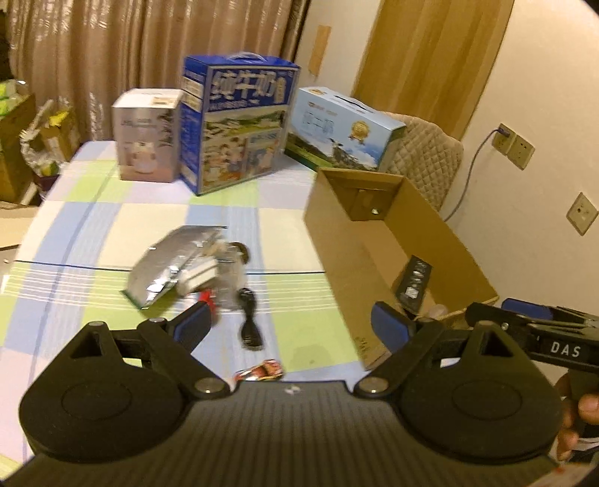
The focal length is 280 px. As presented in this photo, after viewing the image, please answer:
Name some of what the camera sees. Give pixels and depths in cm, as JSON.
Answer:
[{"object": "checked tablecloth", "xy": [94, 225], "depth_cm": 44.5}]

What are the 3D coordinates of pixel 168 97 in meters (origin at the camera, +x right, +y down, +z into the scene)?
(-0.256, -0.291, 0.487)

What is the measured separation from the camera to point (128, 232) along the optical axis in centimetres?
45.9

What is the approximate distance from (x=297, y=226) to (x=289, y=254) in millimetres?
85

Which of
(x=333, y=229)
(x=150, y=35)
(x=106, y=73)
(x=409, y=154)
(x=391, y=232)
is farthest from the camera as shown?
(x=106, y=73)

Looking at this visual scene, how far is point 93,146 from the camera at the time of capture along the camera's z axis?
0.626 metres

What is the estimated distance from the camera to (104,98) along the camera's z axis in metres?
1.226

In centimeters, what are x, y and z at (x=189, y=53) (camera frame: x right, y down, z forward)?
(-55.2, -99.6, 119.9)

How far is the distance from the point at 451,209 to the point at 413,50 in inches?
24.42

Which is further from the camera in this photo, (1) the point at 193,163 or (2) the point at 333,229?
(1) the point at 193,163

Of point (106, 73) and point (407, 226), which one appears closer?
point (407, 226)

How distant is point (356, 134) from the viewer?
0.632 m

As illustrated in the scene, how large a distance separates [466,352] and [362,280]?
12.36 inches

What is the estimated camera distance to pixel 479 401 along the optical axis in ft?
0.149

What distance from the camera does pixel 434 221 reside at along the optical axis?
0.501m

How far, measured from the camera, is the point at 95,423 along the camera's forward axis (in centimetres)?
3.8

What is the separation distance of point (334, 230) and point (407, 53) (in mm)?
634

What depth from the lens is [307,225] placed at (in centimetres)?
57.2
